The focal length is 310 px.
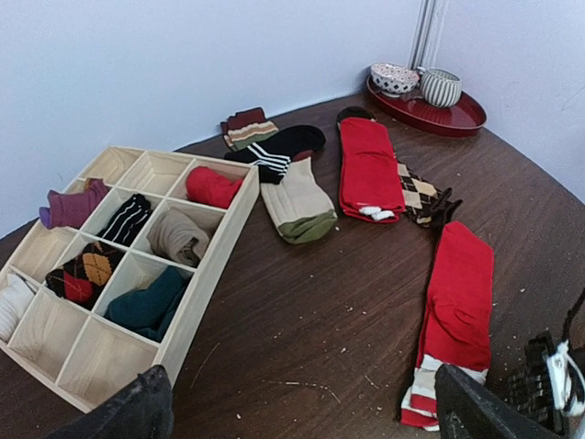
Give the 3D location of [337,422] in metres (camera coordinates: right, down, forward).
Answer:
(0.040, 0.184, 0.238)

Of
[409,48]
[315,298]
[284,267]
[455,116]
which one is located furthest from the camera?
[409,48]

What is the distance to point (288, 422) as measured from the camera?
0.238 m

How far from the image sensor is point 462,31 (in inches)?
24.05

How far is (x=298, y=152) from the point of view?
471 millimetres

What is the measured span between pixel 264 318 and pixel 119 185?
262mm

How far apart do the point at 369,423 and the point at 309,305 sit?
0.455ft

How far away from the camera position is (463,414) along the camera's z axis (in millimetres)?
69

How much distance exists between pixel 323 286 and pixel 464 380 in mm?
264

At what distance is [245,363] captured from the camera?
0.903 feet

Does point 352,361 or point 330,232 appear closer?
point 352,361

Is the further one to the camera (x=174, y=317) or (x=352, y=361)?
(x=352, y=361)

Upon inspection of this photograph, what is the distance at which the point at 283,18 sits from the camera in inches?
18.84

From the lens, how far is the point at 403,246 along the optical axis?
0.376 metres

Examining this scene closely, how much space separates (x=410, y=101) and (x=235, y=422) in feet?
2.352

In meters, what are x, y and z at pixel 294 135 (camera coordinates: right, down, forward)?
(0.003, -0.141, 0.506)

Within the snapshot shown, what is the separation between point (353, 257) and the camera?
363mm

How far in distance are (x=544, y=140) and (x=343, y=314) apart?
25.83 inches

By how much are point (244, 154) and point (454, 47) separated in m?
0.646

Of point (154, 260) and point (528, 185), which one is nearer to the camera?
point (154, 260)

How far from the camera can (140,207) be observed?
0.356 m

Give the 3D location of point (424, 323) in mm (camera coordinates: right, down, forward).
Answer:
(143, 113, 301)

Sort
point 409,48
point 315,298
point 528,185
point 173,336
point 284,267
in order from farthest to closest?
point 409,48 > point 528,185 > point 284,267 > point 315,298 > point 173,336
